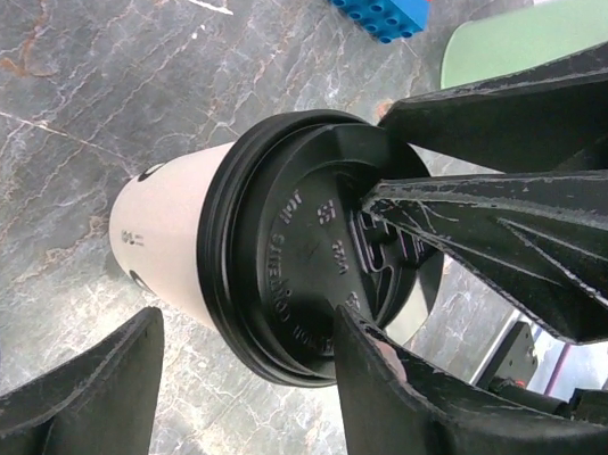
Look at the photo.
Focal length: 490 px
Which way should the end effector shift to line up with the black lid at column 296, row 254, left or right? Right.
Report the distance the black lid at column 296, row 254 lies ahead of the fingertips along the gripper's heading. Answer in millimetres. 8 millimetres forward.
